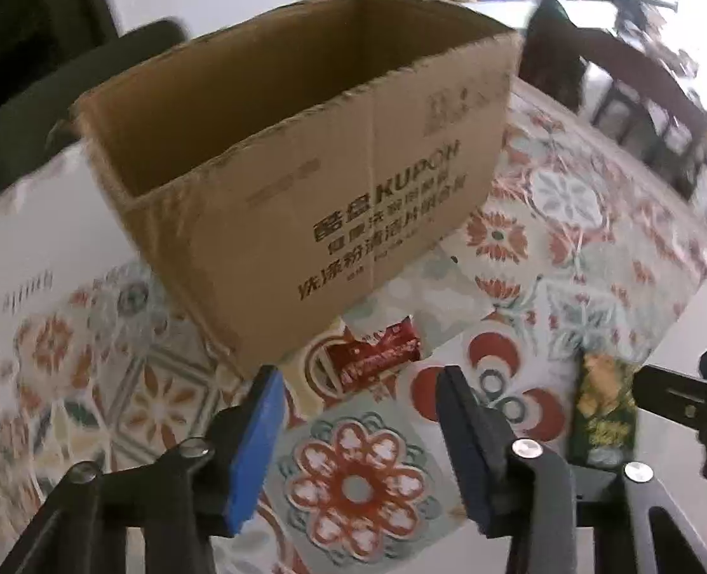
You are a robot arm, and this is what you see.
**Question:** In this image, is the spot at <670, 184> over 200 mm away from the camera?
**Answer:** Yes

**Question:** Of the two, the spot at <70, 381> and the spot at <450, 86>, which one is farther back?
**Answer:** It's the spot at <70, 381>.

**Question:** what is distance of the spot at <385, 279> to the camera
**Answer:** That's 261 mm.

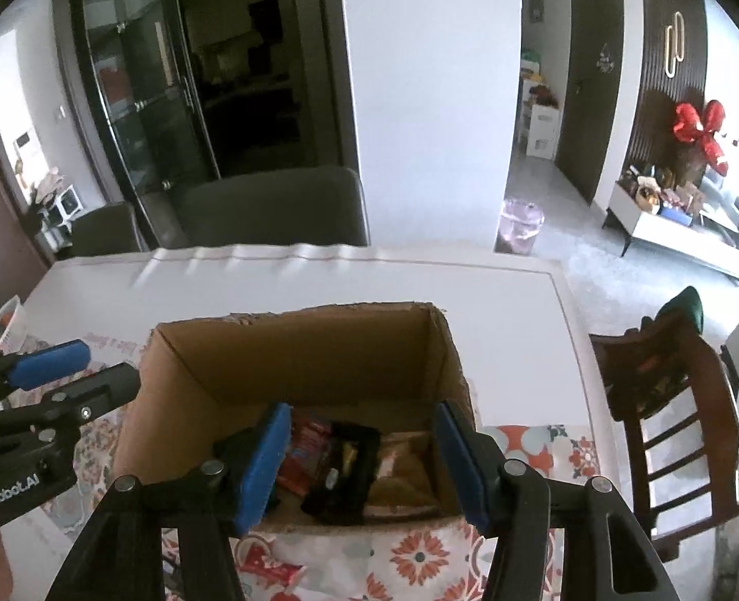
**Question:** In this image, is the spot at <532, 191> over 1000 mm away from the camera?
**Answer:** Yes

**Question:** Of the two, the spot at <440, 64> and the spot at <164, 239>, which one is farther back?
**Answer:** It's the spot at <164, 239>.

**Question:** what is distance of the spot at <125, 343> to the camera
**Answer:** That's 410 mm.

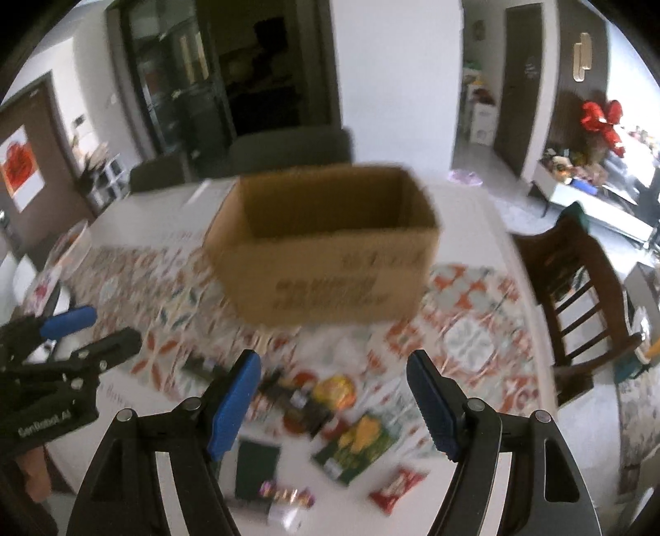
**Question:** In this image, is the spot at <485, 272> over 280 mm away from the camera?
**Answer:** Yes

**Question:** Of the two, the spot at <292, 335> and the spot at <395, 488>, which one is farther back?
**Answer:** It's the spot at <292, 335>.

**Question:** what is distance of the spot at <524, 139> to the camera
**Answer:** That's 1768 mm.

